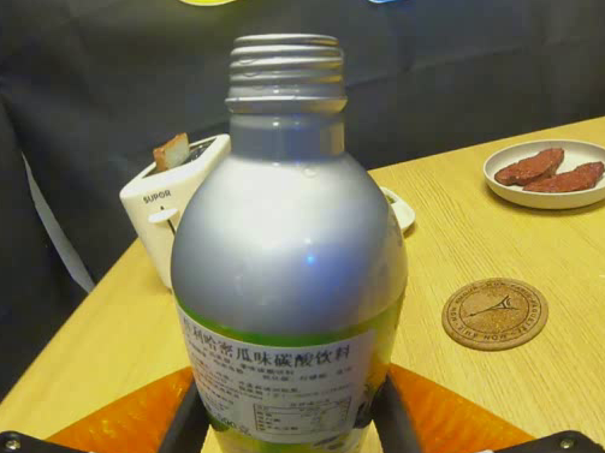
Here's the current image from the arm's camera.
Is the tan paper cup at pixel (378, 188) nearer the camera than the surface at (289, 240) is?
not visible
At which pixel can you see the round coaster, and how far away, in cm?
(494, 313), 29.9 centimetres
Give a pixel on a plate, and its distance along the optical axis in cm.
(553, 173), 49.6 centimetres
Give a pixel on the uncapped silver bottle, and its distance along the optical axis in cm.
(288, 270), 7.9 centimetres
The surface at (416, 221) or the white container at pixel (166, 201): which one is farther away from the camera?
the surface at (416, 221)
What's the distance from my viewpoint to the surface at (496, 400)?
21.8 centimetres
